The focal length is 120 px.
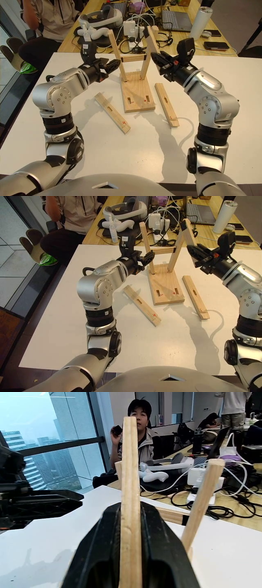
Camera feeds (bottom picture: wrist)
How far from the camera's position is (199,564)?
11.28 inches

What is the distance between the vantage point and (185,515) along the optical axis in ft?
0.760

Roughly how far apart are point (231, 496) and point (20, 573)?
2.461ft

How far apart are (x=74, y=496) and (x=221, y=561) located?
1.133 feet

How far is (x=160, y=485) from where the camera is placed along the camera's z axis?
633 millimetres

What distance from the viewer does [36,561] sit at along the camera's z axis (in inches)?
13.47

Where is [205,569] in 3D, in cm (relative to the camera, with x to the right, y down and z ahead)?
(16.5, 16.0, 27.5)

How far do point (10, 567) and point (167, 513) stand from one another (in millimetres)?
439

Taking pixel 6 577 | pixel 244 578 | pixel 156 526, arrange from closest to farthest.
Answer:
pixel 156 526
pixel 244 578
pixel 6 577

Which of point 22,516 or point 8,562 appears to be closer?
point 22,516

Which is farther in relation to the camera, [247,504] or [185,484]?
[185,484]

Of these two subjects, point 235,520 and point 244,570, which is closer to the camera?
point 244,570

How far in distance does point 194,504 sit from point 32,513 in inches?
8.47

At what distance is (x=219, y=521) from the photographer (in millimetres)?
396

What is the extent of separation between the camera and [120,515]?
2.96 inches

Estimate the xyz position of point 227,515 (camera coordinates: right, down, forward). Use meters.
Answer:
(0.325, 0.062, 0.418)

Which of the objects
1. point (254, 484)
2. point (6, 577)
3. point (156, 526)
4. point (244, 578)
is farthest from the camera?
point (254, 484)

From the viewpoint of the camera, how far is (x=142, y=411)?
98.6 centimetres

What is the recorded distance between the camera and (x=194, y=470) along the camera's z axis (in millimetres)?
547

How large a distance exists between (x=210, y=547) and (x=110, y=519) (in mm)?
351

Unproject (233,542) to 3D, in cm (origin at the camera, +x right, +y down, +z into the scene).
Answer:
(26.9, 11.9, 32.3)

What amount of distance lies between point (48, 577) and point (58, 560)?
0.044 metres

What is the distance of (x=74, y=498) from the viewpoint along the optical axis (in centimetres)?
18.9
